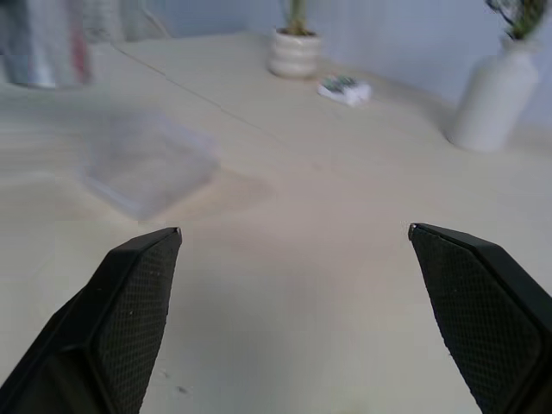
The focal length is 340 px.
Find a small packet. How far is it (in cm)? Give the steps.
Pixel: (349, 90)
Opposite edges: (321, 81), (369, 97)
Size in the image = √((369 - 321)² + (97 - 81)²) = 51 px
Actual size ≈ 9.3 cm
Depth = focal length × actual size / size in the image = 340 × 9.3 / 51 = 62.0 cm
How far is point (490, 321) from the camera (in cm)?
6.7
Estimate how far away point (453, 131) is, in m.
0.506
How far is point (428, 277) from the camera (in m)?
0.094
